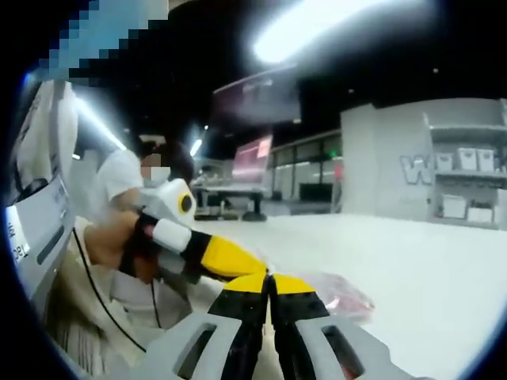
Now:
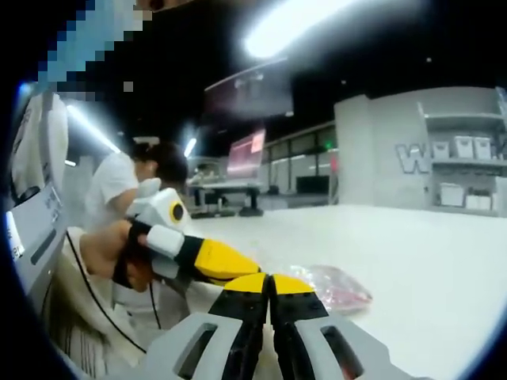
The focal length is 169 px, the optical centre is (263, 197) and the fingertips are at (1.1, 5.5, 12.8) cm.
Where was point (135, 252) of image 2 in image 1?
[141, 246]
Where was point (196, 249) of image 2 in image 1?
[203, 245]
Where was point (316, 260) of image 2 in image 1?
[317, 266]
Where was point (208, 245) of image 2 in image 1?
[216, 241]
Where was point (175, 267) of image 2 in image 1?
[181, 263]
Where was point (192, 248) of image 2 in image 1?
[199, 244]
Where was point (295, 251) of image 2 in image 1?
[297, 257]
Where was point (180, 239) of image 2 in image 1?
[187, 234]
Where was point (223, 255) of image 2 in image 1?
[230, 253]
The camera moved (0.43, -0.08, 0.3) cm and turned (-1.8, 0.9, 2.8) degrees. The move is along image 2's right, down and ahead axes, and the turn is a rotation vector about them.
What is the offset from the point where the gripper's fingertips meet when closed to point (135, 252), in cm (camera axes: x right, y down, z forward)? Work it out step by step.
Same point in image 1: (141, 246)
Lens distortion: too large to triangulate
Depth by eye ≈ 14.0 cm
Right of the camera ≈ -14.3 cm
Down from the camera ≈ 6.3 cm
Offset = (right, down, depth) - fingertips = (-14.3, 6.3, 14.0) - (1.1, 5.5, 12.8) = (-15.4, 0.8, 1.2) cm
Would closing now pinch that exact spot? no
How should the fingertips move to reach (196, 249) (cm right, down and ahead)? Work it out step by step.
Same point in image 1: (203, 245)
Lens distortion: small
Corrected for the turn = (203, 245) rotated by (1.8, -0.9, -2.8) degrees = (203, 242)
Shift in x = 203 - 196 = 7 px, too small to triangulate
Depth by eye ≈ 13.5 cm
Right of the camera ≈ -6.0 cm
Down from the camera ≈ 4.7 cm
Offset = (right, down, depth) - fingertips = (-6.0, 4.7, 13.5) - (1.1, 5.5, 12.8) = (-7.1, -0.8, 0.7) cm
Would closing now pinch that exact spot? no
